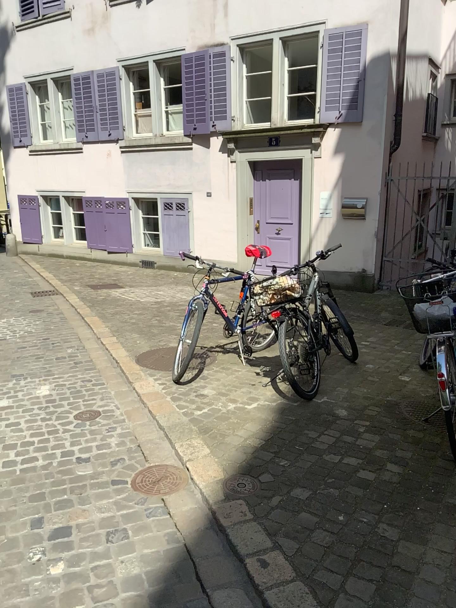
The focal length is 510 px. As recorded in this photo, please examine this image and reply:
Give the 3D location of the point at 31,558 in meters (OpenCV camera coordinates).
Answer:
(-0.81, 1.05, 2.08)

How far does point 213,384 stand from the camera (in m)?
3.83

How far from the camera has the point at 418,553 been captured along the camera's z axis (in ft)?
6.74

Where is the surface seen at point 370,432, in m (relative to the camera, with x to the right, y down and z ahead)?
(0.88, 0.80, 3.14)

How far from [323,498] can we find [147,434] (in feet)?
3.91

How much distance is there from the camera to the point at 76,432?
3.19 meters

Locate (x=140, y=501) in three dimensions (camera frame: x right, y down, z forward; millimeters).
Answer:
(-429, 962, 2457)

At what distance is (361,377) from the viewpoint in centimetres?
416

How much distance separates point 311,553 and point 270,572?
20cm

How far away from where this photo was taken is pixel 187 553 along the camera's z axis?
6.88 feet

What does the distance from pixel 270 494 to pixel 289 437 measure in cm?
62

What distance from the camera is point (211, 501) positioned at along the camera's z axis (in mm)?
2434

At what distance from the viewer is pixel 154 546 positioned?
7.03ft

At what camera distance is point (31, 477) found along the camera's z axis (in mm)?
2680

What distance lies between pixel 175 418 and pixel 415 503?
5.03ft

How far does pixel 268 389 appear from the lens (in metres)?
3.76
